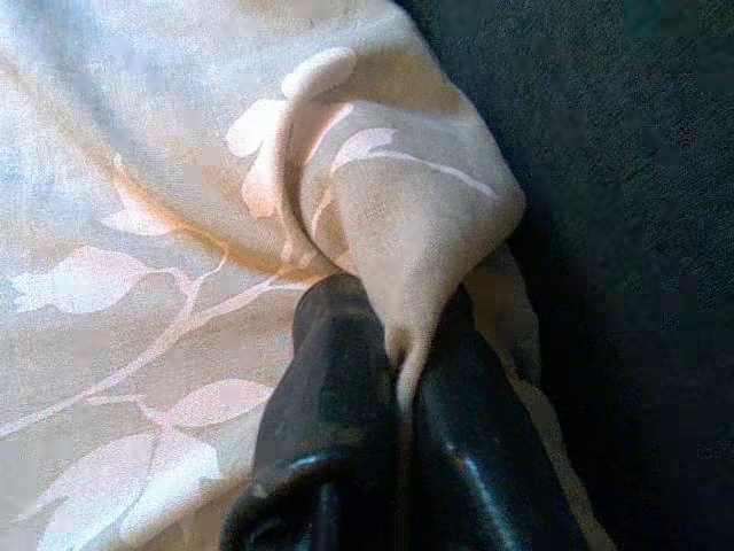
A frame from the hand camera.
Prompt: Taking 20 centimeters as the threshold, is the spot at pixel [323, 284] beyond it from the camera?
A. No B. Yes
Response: A

